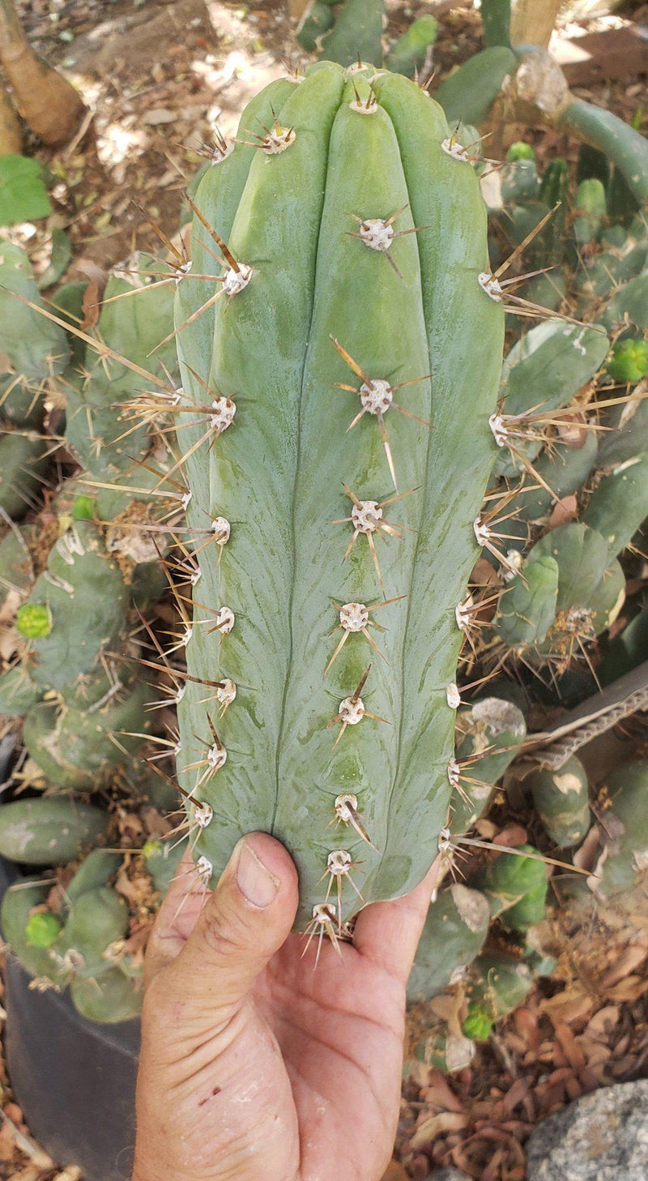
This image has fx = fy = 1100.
Find the distance between the cactus cutting at (x=335, y=476) and the point at (x=319, y=298). Answer in centimetres. Round it. -> approximately 6 cm
Where along the depth axis is the cactus cutting, counting from the camera? Answer in centimetres. Round it. -> approximately 36 cm
Taking depth into account, what's the distance between the point at (x=405, y=156) and the point at (x=398, y=100)? Answer in centimetres. Round it. -> approximately 2 cm
What distance separates the point at (x=319, y=298) from the camera? Answer in centimetres. Round it. -> approximately 34 cm
